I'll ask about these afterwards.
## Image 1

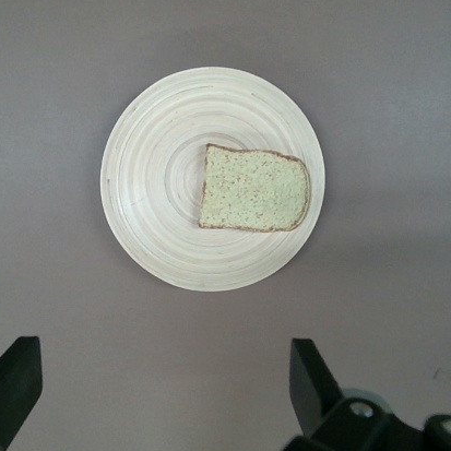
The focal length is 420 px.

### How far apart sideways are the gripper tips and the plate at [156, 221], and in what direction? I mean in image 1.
4.1 cm to the left

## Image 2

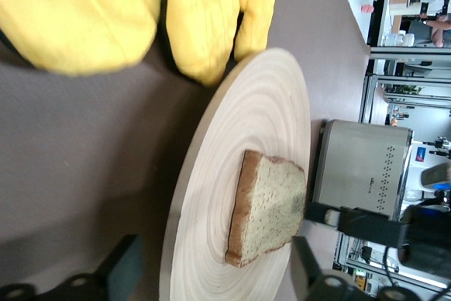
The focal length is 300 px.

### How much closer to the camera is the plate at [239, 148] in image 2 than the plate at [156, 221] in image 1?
31.4 cm

